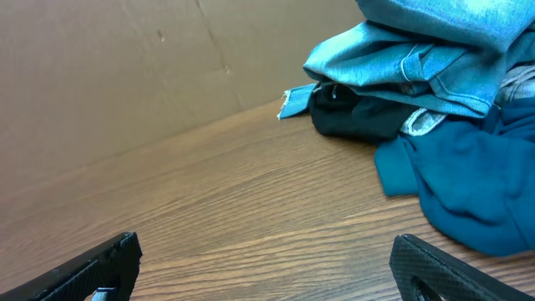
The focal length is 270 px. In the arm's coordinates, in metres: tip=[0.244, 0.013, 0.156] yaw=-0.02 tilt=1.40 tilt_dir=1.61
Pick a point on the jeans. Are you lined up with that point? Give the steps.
Jeans: at (418, 50)
Where the gripper would land if lowered vertically: below the picture
Error right in the picture ≈ 0.155 m
Error up in the picture ≈ 0.240 m
Picture right, in the arm's axes = (cos(yaw), sin(yaw)) = (cos(-0.02), sin(-0.02)) = (1.000, -0.020)
Picture up, in the arm's axes = (-sin(yaw), cos(yaw)) = (0.020, 1.000)
Move = error right × picture right + error up × picture up = 0.155 × (1.000, -0.020) + 0.240 × (0.020, 1.000) = (0.160, 0.237) m
Goal = tip + move = (0.244, 0.013) + (0.160, 0.237) = (0.404, 0.250) m
Length of the move = √(0.160² + 0.237²) = 0.286 m
Lined up (within 0.02 m)? 0.286 ≥ 0.02, so no
